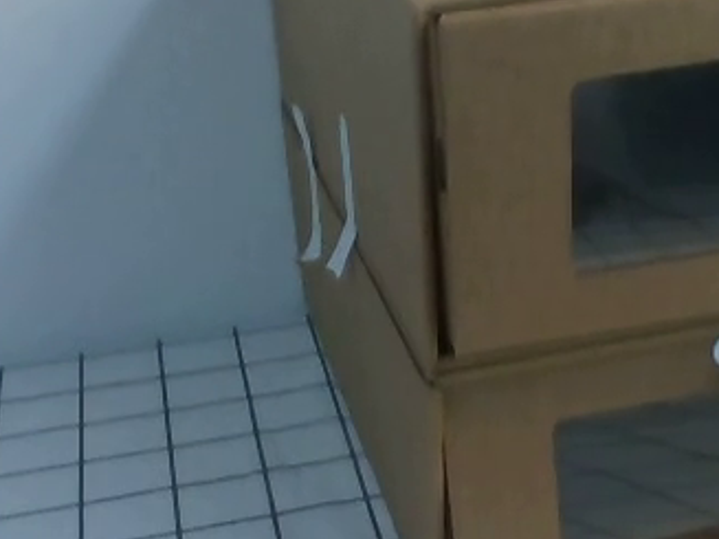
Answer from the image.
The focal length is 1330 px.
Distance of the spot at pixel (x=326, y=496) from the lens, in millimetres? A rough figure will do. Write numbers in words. six hundred sixty millimetres
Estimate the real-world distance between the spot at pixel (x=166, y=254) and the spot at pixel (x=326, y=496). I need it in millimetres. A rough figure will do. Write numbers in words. two hundred twelve millimetres
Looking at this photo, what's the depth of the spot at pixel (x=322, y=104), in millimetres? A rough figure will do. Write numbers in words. six hundred twenty-nine millimetres
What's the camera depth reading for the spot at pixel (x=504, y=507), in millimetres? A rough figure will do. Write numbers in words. five hundred sixteen millimetres
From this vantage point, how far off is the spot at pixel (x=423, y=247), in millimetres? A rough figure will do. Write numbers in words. four hundred sixty-five millimetres
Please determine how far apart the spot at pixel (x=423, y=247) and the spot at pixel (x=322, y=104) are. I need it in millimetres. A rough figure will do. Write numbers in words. one hundred eighty-two millimetres
